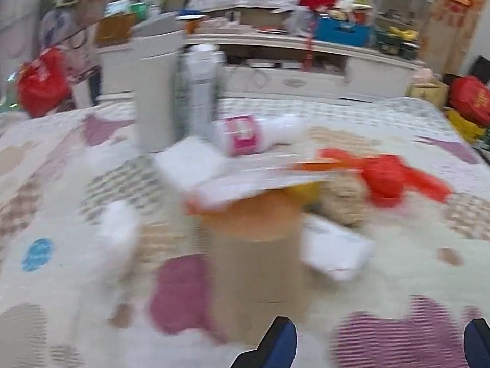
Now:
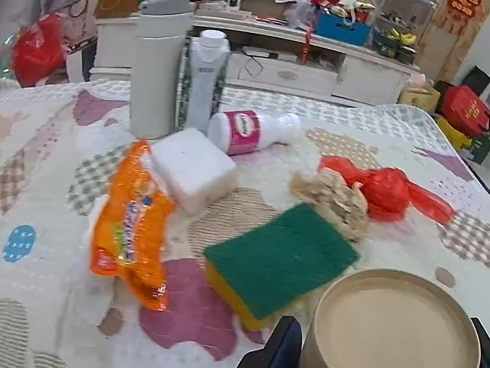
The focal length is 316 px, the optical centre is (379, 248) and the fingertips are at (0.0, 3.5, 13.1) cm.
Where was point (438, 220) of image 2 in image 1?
[441, 202]
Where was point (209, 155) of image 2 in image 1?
[209, 159]
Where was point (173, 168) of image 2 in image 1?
[175, 174]
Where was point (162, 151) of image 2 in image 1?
[164, 160]
